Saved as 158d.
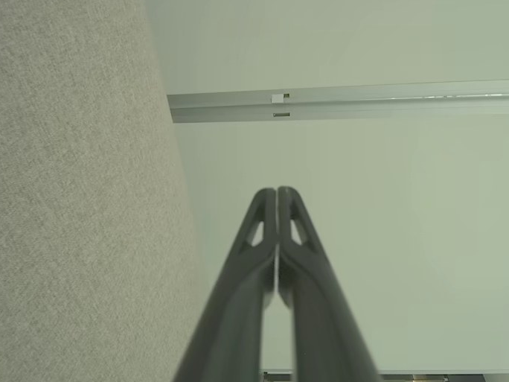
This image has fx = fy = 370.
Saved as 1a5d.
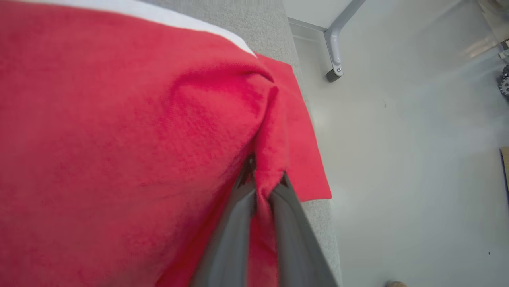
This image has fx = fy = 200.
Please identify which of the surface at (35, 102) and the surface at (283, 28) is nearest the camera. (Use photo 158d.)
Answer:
The surface at (35, 102)
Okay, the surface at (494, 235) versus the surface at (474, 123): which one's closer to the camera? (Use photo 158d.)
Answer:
The surface at (474, 123)
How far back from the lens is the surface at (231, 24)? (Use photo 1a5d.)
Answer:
0.207 meters
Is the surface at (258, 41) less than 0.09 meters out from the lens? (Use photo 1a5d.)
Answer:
Nope
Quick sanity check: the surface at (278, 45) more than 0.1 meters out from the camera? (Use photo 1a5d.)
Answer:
Yep
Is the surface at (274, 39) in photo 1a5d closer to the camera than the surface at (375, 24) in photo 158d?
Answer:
Yep
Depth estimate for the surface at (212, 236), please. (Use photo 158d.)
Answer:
0.966 meters
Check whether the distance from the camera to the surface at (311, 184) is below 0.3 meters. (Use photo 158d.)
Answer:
Nope
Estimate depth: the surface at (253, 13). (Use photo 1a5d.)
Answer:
0.230 meters
